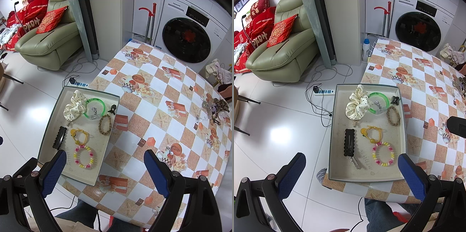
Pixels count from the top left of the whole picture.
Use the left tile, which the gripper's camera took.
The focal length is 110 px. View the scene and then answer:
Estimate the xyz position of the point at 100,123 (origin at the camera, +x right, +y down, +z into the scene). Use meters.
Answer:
(-0.050, 0.022, 0.349)

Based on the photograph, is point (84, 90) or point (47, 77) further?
point (47, 77)

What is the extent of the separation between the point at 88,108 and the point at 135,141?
192mm

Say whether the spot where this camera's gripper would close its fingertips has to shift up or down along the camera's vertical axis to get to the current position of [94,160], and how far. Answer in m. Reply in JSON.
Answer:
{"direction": "down", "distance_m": 0.093}

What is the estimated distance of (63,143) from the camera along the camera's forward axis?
1.066 feet

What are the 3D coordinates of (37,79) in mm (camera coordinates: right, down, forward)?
(-989, -489, 1094)

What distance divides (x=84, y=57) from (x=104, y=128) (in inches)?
46.28

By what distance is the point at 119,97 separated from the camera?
13.78 inches

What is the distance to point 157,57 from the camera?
45.4 centimetres

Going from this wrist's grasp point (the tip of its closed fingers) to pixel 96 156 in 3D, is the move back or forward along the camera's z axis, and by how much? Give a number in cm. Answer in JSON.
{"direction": "forward", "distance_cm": 19.3}

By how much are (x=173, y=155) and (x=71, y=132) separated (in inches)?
13.99

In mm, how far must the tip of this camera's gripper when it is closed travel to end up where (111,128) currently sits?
223

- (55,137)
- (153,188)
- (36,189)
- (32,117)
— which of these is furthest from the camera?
(32,117)

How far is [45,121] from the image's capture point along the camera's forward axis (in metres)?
0.931

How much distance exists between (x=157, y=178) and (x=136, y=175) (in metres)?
0.262

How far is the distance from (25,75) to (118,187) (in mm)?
1796

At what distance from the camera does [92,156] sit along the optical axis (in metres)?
0.314

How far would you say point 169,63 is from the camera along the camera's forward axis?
446mm

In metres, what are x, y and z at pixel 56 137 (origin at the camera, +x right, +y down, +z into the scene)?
(-0.201, 0.071, 0.332)

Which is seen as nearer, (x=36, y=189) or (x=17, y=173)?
(x=36, y=189)

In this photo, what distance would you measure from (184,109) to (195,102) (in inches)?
3.33

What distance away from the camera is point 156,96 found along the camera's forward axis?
39.3cm

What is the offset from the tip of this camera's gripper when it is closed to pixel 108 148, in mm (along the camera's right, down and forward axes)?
(-11, 57, 207)

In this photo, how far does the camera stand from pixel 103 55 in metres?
1.093

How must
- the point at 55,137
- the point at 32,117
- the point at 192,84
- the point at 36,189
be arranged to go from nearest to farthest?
the point at 36,189 → the point at 55,137 → the point at 192,84 → the point at 32,117

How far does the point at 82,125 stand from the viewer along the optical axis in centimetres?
34.8

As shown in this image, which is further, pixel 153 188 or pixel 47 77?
pixel 47 77
